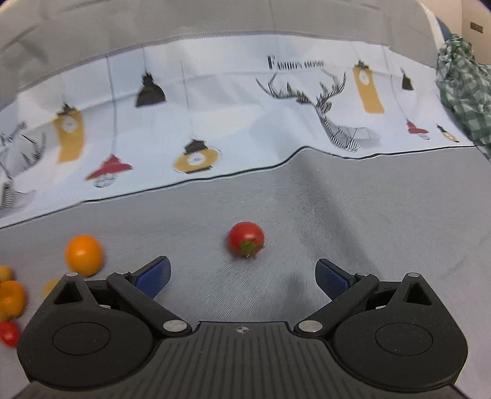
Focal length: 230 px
width across the tomato located at (x=246, y=236): 3 cm
